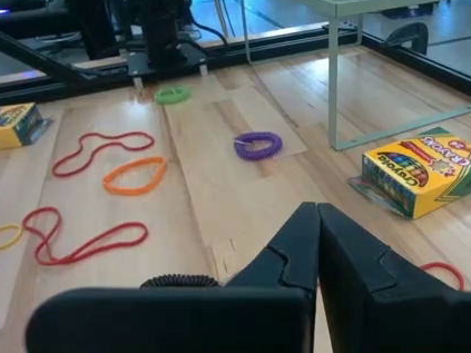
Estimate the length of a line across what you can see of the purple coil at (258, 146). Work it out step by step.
Actual size ~ 5.4 cm
Edge pixels: (234, 146), (282, 146)
Size in pixels = 282 - 234 = 48 px
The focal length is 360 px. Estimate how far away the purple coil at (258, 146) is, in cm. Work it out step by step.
Depth = focal length * actual size / size in pixels = 360 * 5.4 / 48 = 40.5 cm
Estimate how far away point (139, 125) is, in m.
0.470
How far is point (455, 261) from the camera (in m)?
0.263
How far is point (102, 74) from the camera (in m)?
0.577
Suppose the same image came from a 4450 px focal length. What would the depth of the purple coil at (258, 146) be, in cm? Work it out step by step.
Depth = focal length * actual size / size in pixels = 4450 * 5.4 / 48 = 500.6 cm
